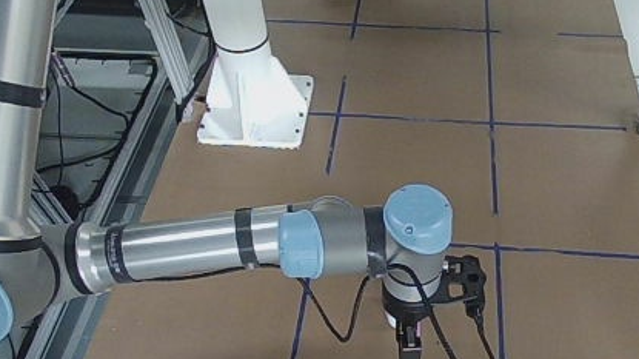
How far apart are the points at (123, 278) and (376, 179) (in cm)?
72.8
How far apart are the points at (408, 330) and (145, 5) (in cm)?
95.7
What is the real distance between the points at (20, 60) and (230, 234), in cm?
28.5
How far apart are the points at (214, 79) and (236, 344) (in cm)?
69.0
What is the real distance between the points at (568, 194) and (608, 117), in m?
0.309
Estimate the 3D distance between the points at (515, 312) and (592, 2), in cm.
118.4
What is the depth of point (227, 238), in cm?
72.9
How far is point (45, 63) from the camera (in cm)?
58.0
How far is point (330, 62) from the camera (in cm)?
162.5
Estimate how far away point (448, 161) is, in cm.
139.2
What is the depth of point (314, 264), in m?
0.620
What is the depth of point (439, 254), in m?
0.639
